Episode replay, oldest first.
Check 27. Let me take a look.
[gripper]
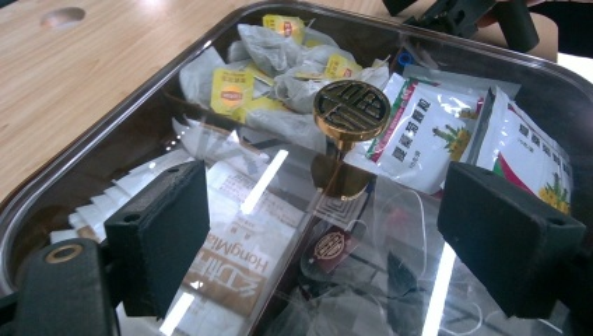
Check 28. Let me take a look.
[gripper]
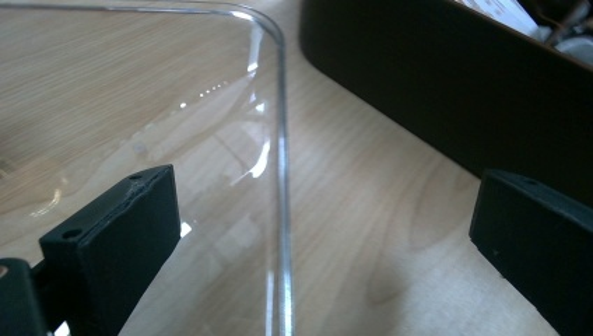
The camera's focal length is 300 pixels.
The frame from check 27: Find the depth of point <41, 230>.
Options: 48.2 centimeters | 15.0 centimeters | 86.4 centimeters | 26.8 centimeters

15.0 centimeters

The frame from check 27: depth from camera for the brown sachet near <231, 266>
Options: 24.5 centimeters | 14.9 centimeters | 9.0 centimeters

14.9 centimeters

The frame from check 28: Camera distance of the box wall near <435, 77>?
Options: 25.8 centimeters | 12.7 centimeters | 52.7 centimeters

12.7 centimeters

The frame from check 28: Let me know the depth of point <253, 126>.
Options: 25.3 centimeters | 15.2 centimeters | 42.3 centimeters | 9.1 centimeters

15.2 centimeters

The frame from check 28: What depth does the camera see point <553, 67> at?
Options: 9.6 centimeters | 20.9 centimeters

9.6 centimeters

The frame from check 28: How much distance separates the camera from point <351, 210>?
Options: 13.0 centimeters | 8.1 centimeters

13.0 centimeters

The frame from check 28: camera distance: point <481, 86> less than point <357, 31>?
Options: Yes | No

Yes

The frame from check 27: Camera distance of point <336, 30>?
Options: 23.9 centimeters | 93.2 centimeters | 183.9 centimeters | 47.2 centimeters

23.9 centimeters

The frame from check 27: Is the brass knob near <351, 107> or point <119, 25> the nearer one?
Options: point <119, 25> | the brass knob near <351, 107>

the brass knob near <351, 107>

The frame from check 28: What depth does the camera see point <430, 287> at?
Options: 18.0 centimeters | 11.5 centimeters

11.5 centimeters

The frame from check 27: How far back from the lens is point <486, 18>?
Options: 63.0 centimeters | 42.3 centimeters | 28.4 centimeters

28.4 centimeters

